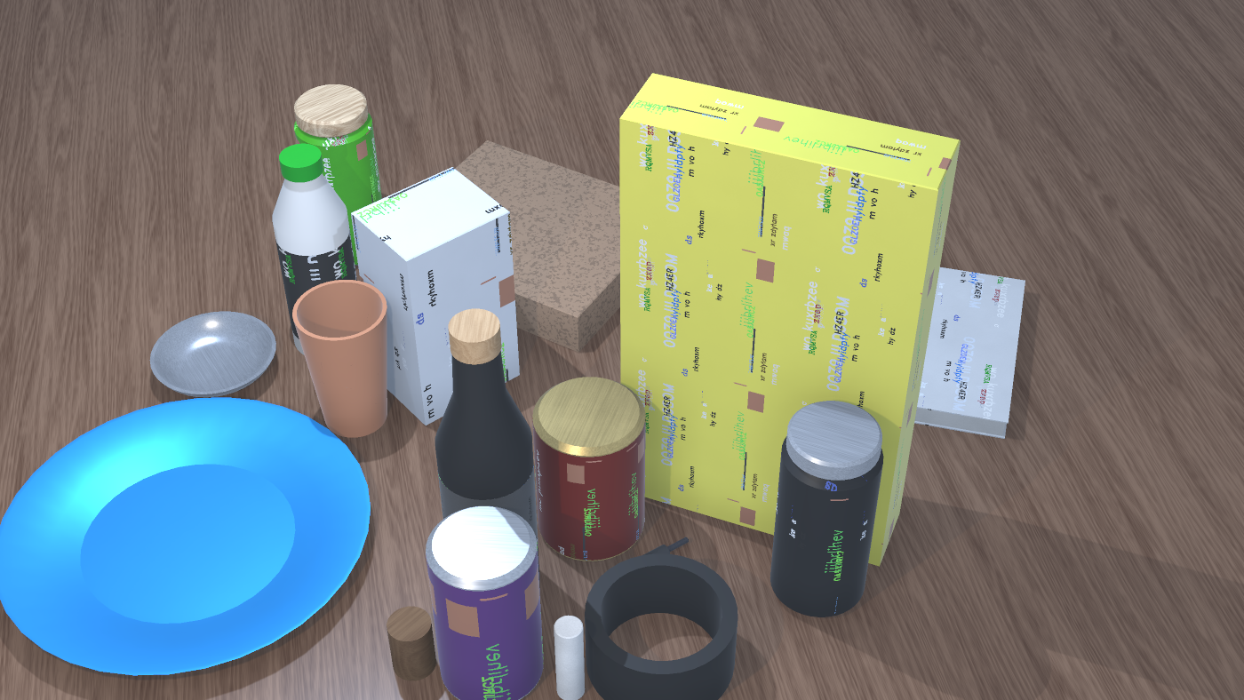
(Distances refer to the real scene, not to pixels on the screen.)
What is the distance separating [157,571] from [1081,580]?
0.624 metres

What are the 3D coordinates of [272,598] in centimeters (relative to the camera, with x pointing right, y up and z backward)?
(-23.1, -16.4, -108.7)

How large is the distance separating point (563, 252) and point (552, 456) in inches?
11.50

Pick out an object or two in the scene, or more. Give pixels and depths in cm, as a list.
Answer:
- cup (349, 359): 114.9 cm
- bowl (213, 353): 127.3 cm

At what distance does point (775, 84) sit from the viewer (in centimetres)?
156.1

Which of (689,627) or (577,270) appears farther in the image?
(577,270)

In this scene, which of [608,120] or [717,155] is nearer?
[717,155]

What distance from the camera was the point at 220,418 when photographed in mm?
1204

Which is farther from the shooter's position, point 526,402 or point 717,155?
point 526,402

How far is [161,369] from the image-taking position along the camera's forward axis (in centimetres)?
124.5

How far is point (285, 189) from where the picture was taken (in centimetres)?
118.7

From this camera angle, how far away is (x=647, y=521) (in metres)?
1.148

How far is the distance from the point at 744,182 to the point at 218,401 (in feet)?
1.542

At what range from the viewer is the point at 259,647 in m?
1.043

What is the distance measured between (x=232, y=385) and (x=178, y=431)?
6.4 centimetres

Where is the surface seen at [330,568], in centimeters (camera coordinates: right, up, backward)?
(-19.4, -14.6, -109.7)

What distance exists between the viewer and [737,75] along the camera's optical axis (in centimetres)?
157.4

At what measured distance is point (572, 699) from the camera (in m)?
1.034
